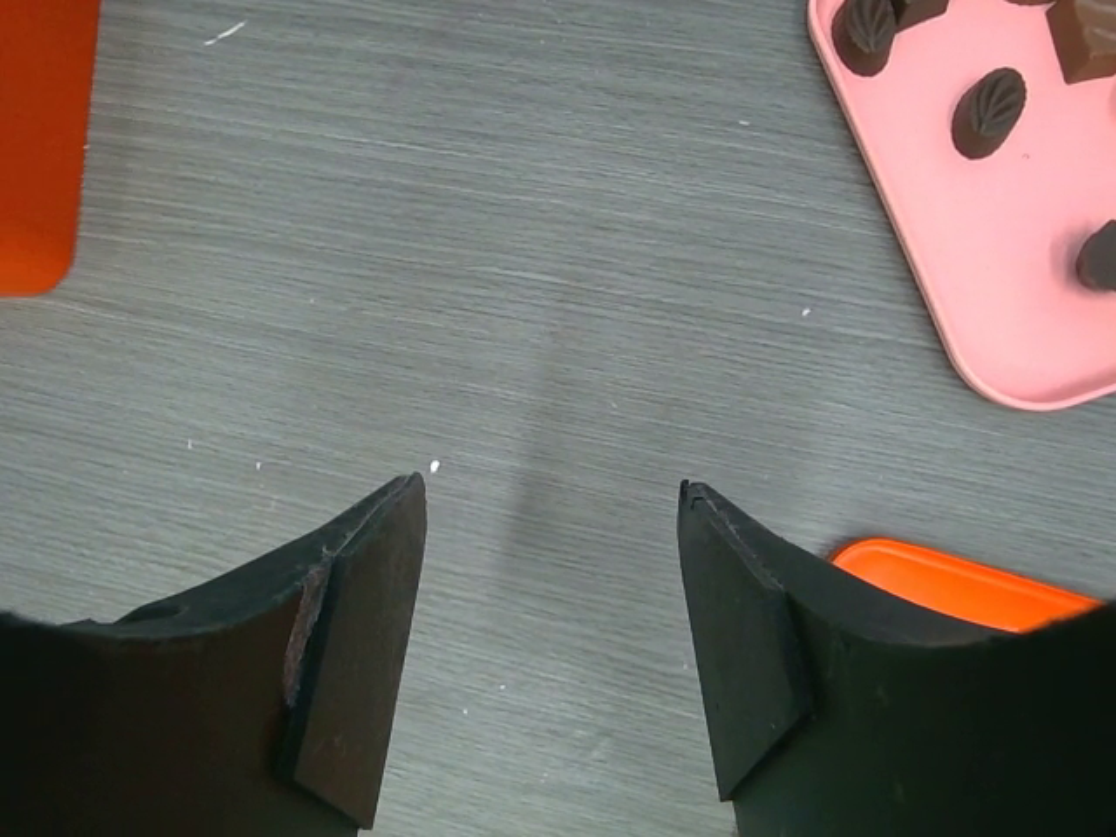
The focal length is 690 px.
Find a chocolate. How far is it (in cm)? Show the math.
Location: (989, 108)
Edge pixels: (963, 95), (1012, 128)
Size in pixels = √((1012 − 963)² + (128 − 95)²) = 59 px
Actual size ≈ 2.4 cm
Depth = focal length × actual size ÷ size in pixels = 690 × 2.4 ÷ 59 = 28.1 cm
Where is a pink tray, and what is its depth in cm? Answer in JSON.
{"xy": [994, 227], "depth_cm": 28.8}
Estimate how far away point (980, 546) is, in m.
0.272
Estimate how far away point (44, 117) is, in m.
0.307
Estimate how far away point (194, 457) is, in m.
0.305
